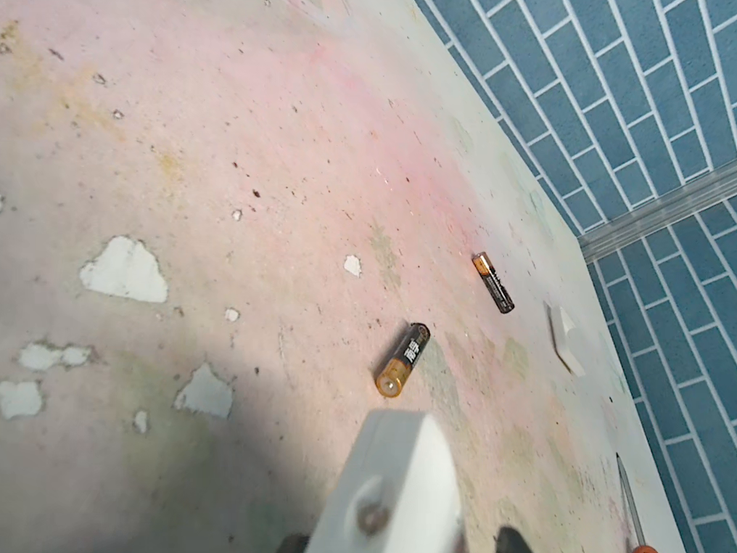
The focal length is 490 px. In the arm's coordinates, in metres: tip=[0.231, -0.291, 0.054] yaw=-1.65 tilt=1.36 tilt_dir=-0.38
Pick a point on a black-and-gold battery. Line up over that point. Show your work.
Black-and-gold battery: pixel (391, 378)
Where the gripper would land: (394, 552)
Gap right in the image: about 0.050 m
Gap up in the image: about 0.072 m
Image right, in the arm's axes = (cos(yaw), sin(yaw)) = (cos(-1.65), sin(-1.65)) = (-0.079, -0.997)
Image up, in the arm's axes = (-sin(yaw), cos(yaw)) = (0.997, -0.079)
Move = gap right * image right + gap up * image up = 0.050 * (-0.079, -0.997) + 0.072 * (0.997, -0.079) = (0.068, -0.056) m
Goal = tip + move = (0.231, -0.291) + (0.068, -0.056) = (0.299, -0.347) m
Length of the move = sqrt(0.068^2 + (-0.056)^2) = 0.088 m
Lined up before the move (within 0.02 m)? 0.088 >= 0.02, so no
